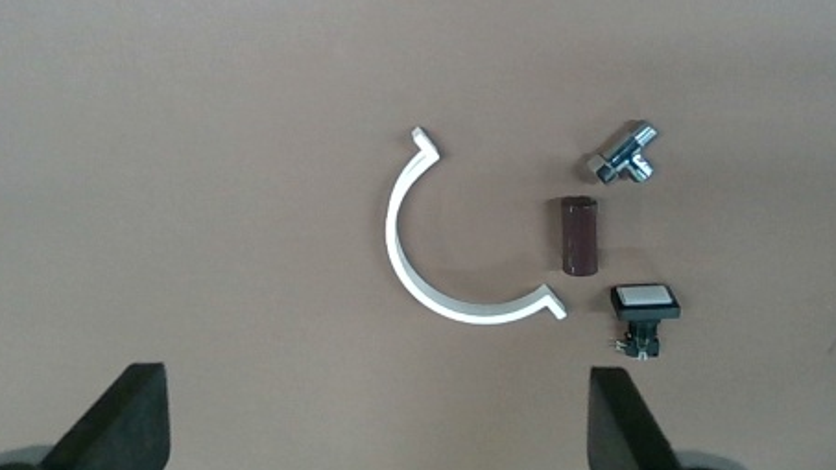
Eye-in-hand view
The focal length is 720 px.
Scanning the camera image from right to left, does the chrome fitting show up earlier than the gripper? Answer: Yes.
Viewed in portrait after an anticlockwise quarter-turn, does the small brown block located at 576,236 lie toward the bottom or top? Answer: Top.
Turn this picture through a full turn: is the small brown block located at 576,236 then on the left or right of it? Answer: Right.
